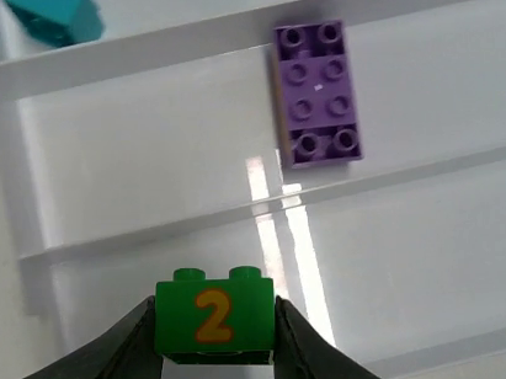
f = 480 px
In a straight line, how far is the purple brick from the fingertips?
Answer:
4.4 inches away.
